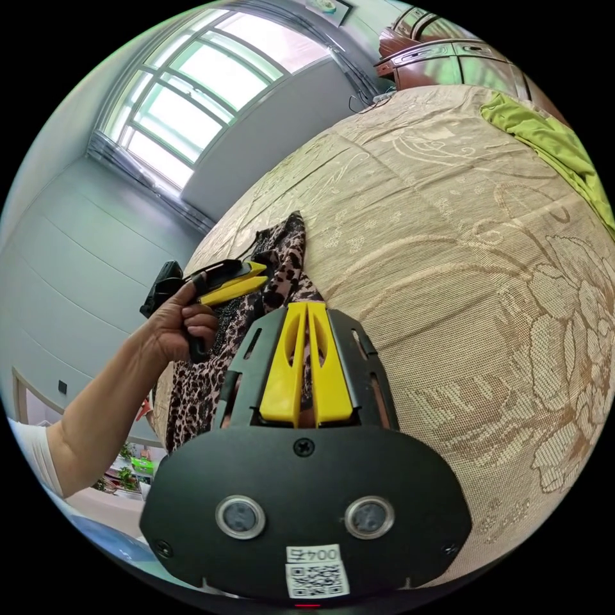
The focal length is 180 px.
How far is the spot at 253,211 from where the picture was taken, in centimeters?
76 centimeters
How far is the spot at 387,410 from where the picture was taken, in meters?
0.06 meters
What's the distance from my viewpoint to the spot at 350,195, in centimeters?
34 centimeters
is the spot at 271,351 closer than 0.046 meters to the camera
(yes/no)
no
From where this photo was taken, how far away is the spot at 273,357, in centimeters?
8 centimeters
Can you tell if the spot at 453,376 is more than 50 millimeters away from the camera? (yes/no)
yes
